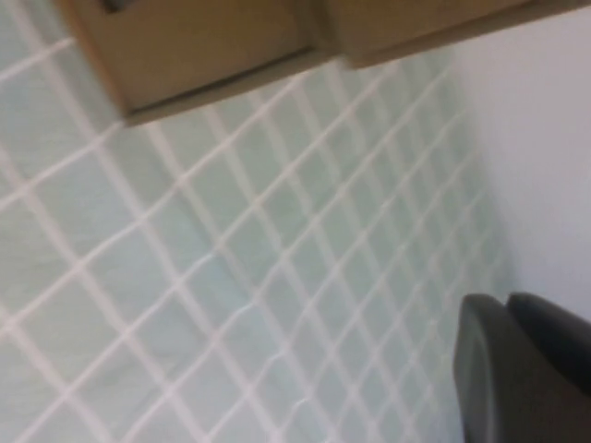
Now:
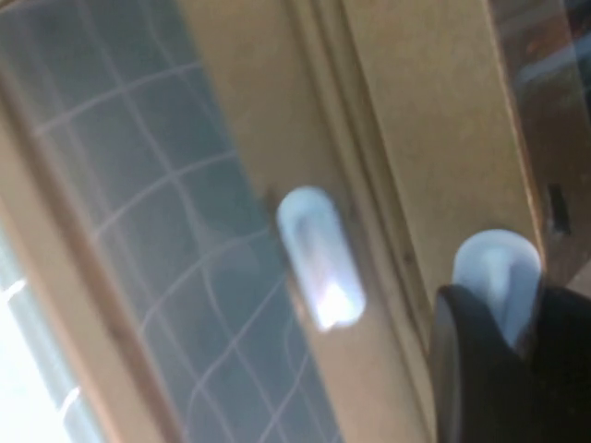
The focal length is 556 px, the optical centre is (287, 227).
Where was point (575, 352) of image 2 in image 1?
on the gripper
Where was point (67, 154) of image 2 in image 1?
out of view
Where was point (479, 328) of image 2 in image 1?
on the gripper
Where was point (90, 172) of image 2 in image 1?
out of view
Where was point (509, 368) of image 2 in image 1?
on the gripper
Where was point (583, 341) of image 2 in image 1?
on the gripper
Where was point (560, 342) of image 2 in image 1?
on the gripper
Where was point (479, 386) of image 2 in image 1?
on the gripper
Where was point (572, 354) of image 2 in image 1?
on the gripper
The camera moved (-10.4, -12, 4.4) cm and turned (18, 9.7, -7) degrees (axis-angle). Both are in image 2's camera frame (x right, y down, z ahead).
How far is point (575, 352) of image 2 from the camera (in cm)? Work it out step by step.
In image 1: it moves with the camera, so can't triangulate
Depth ≈ 9.5 cm
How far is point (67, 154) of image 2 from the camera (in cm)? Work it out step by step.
In image 1: out of view, so can't triangulate
Depth ≈ 21.5 cm
